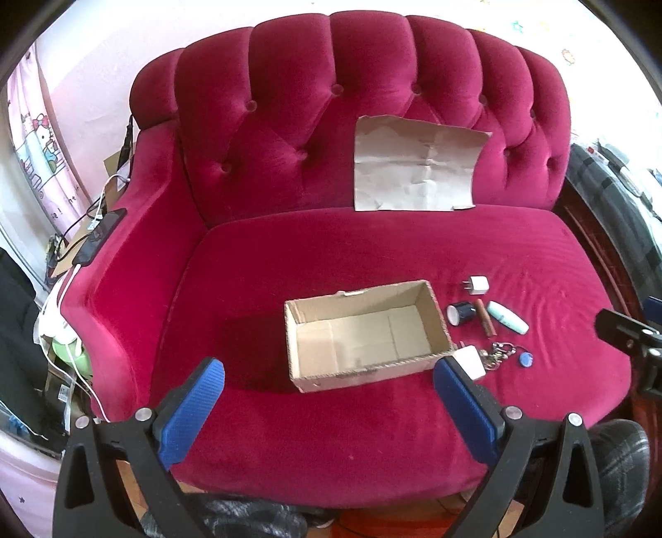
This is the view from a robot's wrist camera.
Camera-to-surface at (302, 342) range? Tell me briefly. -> About 386 mm.
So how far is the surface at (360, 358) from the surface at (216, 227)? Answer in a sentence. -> It's about 479 mm.
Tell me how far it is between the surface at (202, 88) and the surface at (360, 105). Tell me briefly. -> ~358 mm
